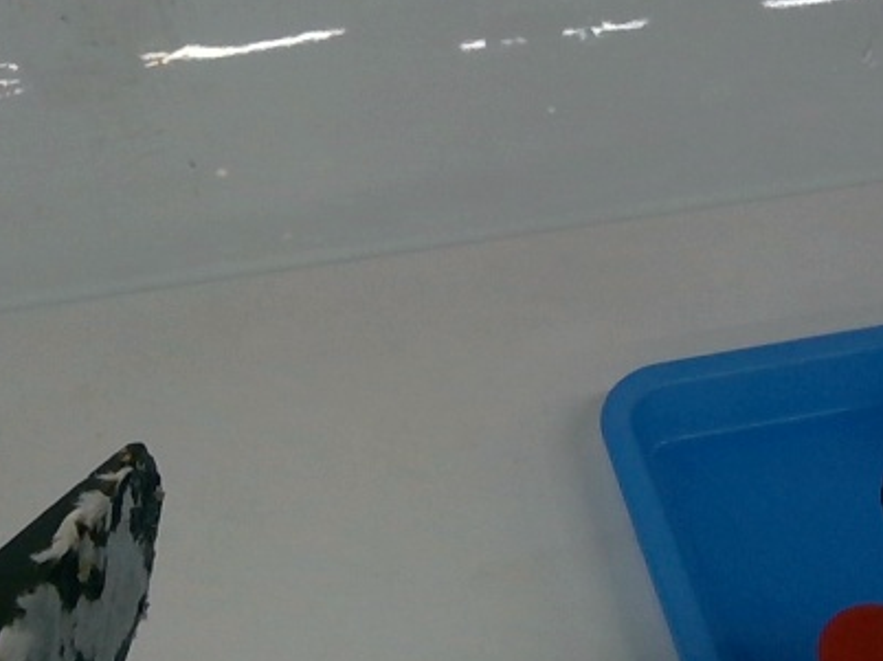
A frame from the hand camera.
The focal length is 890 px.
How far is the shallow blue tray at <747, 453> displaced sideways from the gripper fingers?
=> Roughly 0.127 m to the right.
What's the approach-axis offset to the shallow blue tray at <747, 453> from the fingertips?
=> Roughly 0.232 m.
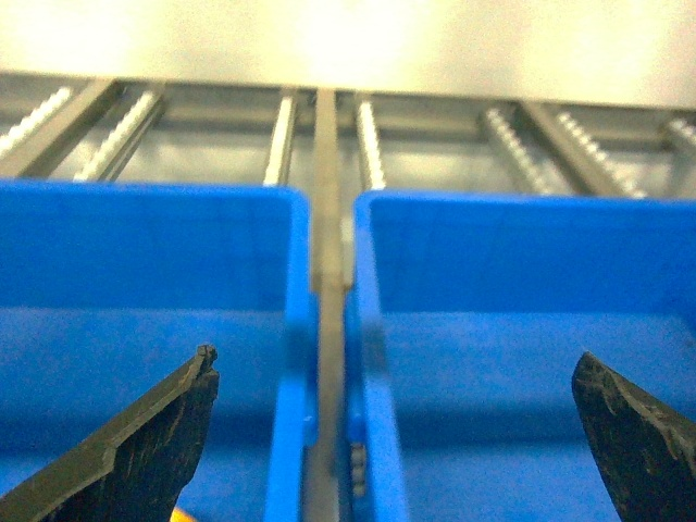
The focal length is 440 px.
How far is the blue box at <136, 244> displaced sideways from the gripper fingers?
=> Roughly 0.217 m to the left.
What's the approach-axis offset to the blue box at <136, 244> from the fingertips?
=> Roughly 0.285 m.
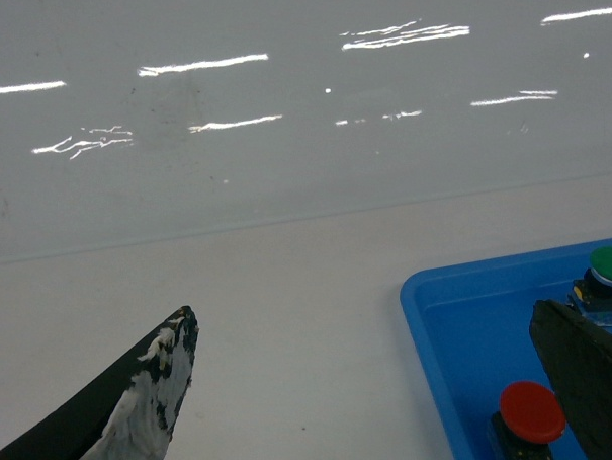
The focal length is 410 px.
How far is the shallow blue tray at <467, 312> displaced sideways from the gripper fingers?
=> Roughly 0.127 m to the right.
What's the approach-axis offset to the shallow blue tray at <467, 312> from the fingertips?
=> Roughly 0.231 m.
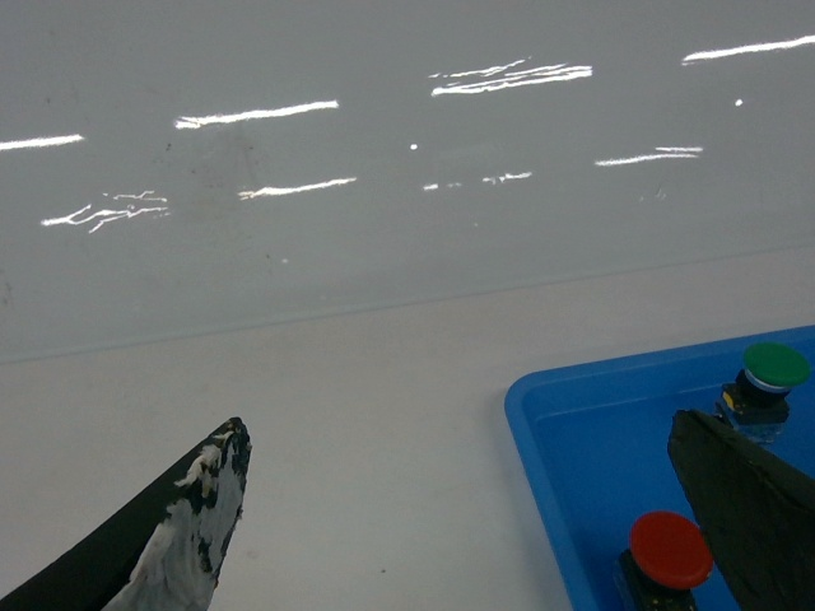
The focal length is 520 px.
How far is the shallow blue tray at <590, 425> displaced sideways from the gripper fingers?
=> Roughly 0.127 m to the right.
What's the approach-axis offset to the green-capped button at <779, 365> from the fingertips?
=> Roughly 0.200 m.
